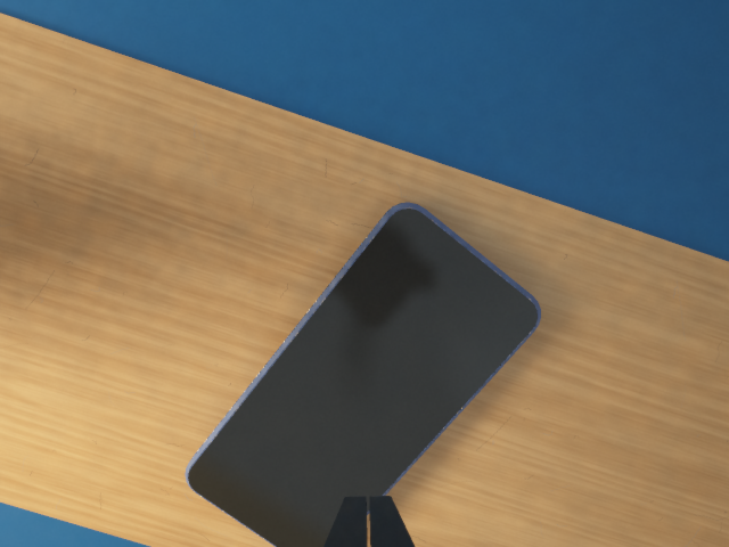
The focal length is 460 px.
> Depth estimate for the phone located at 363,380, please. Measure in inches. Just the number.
7.2
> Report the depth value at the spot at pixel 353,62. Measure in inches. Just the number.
6.7
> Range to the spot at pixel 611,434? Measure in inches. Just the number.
7.7
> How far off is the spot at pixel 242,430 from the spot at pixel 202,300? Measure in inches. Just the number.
2.2
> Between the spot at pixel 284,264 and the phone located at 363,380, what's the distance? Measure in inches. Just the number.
2.2
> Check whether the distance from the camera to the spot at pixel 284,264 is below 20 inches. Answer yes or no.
Yes
